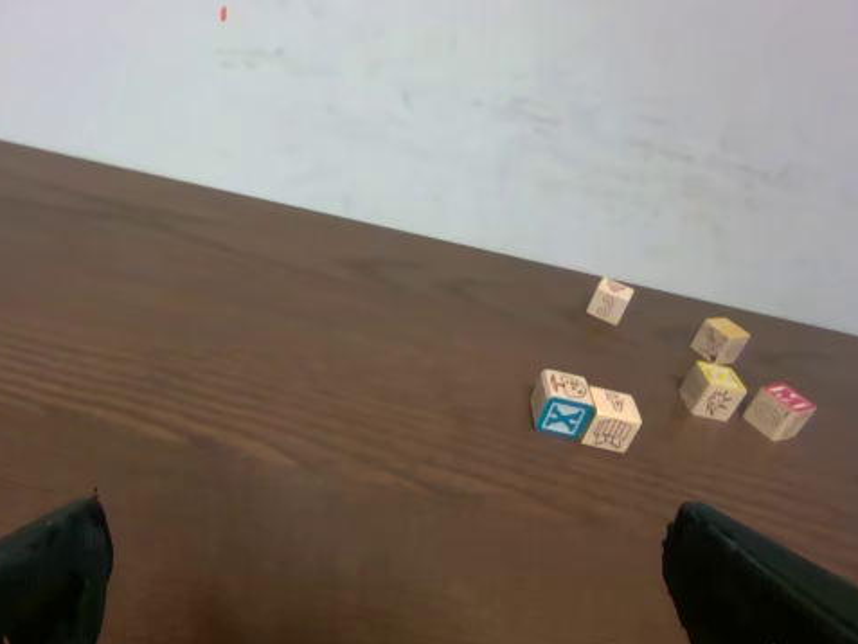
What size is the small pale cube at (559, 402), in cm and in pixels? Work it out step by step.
Actual size: about 3.8 cm
Edge pixels: (533, 397), (593, 410)
Size in the image = sqrt((593 - 533)^2 + (410 - 397)^2) = 61 px
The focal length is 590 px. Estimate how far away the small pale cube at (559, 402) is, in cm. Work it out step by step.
Depth = focal length * actual size / size in the image = 590 * 3.8 / 61 = 36.8 cm
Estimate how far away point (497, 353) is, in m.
0.456
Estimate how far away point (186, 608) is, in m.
0.242
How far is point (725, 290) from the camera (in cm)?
62.3
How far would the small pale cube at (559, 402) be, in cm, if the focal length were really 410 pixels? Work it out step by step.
Depth = focal length * actual size / size in the image = 410 * 3.8 / 61 = 25.5 cm
